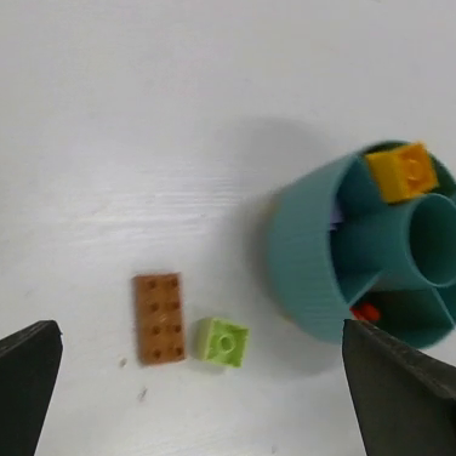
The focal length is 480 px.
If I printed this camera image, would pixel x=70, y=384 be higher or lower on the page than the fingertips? Pixel x=70, y=384 is lower in the camera image.
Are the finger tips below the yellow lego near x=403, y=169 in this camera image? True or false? True.
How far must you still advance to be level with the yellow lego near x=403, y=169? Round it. The approach-axis offset between the TCP and the yellow lego near x=403, y=169 is 17 cm.
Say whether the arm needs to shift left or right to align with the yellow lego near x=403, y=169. Relative to my fingers, the yellow lego near x=403, y=169 is on my right.
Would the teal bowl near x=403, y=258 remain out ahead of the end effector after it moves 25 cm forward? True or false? False.
